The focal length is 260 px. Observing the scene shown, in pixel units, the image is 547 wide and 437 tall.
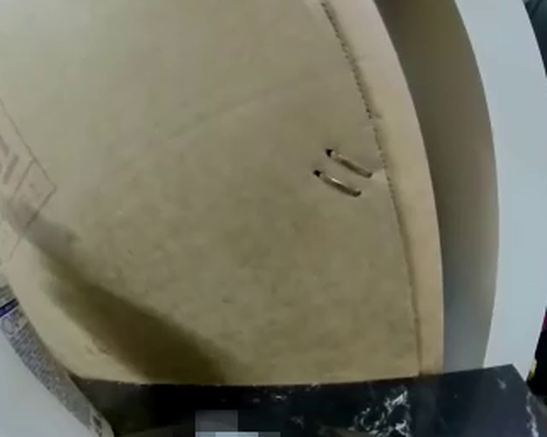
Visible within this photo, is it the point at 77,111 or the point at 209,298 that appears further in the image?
the point at 209,298

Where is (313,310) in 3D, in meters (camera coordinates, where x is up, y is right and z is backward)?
(-0.041, 0.019, -0.112)

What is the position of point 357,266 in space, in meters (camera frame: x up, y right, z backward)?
(-0.018, 0.033, -0.099)

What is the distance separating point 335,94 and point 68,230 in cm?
13.7

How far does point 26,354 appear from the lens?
8.6cm

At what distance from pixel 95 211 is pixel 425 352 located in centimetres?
18.0

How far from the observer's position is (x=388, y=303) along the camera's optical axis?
103 mm

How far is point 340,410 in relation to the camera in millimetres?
112

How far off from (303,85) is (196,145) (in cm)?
3.9

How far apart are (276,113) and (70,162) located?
0.090m

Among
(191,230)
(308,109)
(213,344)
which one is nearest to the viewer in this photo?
(308,109)

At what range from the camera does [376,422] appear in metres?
0.098

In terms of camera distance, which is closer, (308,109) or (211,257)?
(308,109)

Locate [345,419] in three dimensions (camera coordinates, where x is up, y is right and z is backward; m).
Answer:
(-0.103, 0.041, -0.106)

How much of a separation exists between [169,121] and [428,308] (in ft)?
0.428

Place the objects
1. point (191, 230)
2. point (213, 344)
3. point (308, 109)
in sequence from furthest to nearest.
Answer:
point (213, 344)
point (191, 230)
point (308, 109)

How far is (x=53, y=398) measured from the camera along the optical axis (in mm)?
85

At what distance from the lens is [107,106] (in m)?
0.087

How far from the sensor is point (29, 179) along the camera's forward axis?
106 mm

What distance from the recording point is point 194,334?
134 mm

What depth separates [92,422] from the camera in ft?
0.330

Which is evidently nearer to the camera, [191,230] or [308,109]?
[308,109]

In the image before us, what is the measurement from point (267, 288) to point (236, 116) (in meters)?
0.069
